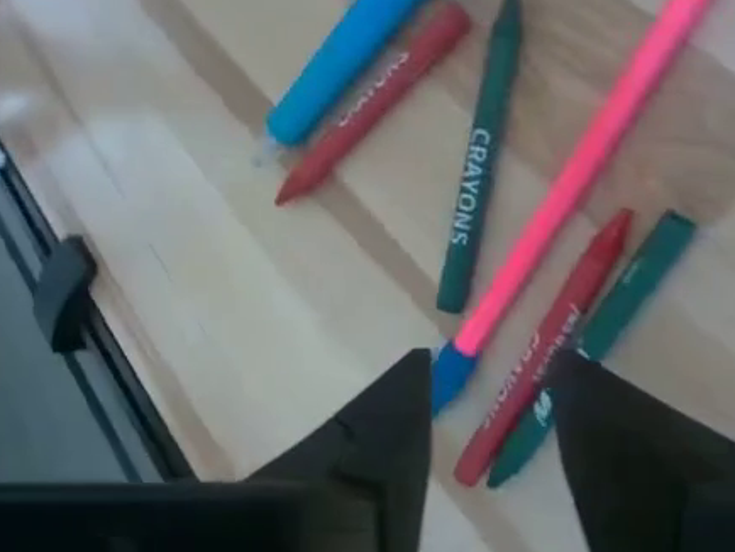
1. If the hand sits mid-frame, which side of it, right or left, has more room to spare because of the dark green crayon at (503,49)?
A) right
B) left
B) left
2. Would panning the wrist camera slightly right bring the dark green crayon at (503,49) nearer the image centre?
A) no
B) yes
B) yes
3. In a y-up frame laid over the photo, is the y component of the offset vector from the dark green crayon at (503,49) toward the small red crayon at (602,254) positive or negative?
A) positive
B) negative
B) negative
